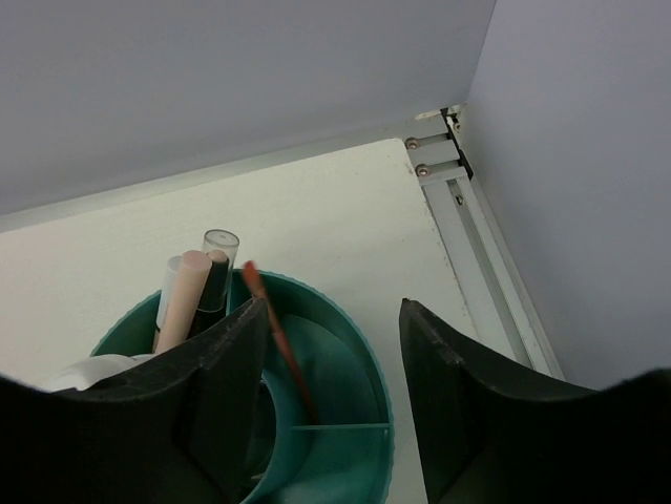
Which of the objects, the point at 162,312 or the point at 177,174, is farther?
the point at 177,174

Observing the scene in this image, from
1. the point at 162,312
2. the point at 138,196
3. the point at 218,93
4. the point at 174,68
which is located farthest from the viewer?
the point at 138,196

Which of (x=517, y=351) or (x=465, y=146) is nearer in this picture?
(x=517, y=351)

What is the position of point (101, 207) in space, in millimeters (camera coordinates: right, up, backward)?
(-200, 38, -348)

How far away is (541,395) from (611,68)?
212 millimetres

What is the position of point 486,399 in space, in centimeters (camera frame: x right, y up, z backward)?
(2.4, -2.4, -6.6)

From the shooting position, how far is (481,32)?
0.31m

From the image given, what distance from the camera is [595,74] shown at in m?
0.22

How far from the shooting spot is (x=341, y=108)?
0.34m

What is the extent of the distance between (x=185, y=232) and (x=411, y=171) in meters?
0.18

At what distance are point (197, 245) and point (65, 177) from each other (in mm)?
139

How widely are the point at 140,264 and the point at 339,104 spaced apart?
0.20 meters

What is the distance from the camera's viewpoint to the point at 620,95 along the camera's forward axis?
0.670 feet

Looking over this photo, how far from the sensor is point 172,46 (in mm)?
266

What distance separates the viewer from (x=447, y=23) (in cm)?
29.6

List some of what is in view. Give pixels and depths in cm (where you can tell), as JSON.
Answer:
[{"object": "red stick", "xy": [280, 340]}, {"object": "metal rail", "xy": [472, 231], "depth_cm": 33.0}, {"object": "teal tub", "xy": [337, 336]}]

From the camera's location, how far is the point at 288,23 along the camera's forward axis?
270mm

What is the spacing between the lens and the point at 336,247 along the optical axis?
0.31m
